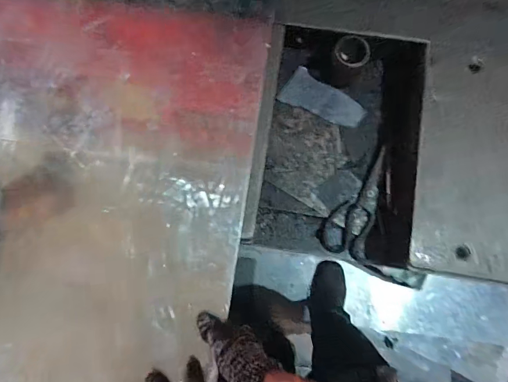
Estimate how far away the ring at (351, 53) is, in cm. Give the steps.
Opposite edges: (332, 51), (370, 51)
Real size ≈ 6.6 cm
Size in pixels = 370 - 332 = 38 px
Focal length ≈ 360 px
Depth = focal length · real size / size in pixels = 360 · 6.6 / 38 = 62.5 cm
